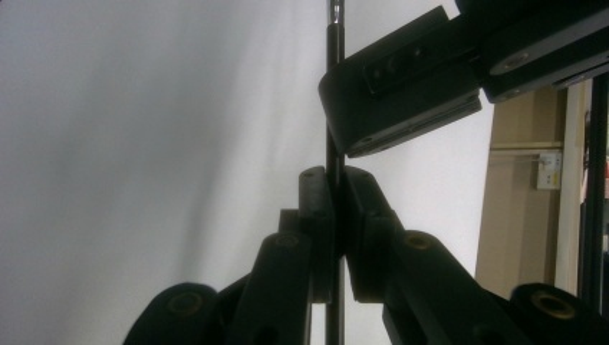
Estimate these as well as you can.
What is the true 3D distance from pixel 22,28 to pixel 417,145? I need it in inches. 10.2 in
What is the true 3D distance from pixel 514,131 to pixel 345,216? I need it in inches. 56.3 in
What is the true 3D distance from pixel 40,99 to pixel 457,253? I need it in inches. 16.2 in
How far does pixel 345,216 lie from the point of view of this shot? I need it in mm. 89 mm
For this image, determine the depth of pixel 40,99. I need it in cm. 8.9 cm
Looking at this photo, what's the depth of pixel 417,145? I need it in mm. 275 mm
